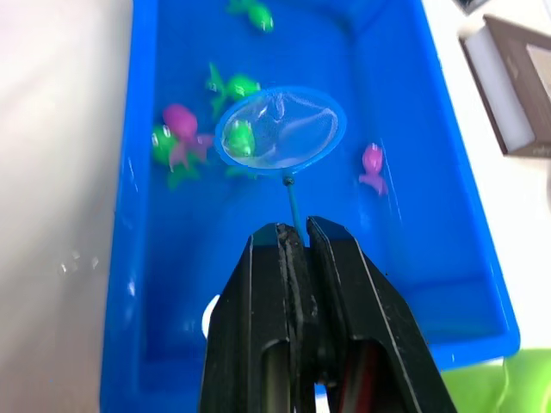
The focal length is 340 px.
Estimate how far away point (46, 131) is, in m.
0.18
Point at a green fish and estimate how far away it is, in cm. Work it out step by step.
Position in the image: (239, 142)
Edges: (227, 138), (253, 138)
Span in pixels = 253 - 227 = 26 px
Real span: about 1.4 cm
Depth = focal length * real span / span in pixels = 340 * 1.4 / 26 = 18.3 cm
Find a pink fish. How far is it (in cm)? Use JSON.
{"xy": [372, 159], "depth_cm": 25.1}
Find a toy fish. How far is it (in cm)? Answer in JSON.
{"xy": [239, 86], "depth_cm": 22.2}
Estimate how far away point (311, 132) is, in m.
0.19
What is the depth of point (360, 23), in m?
0.29
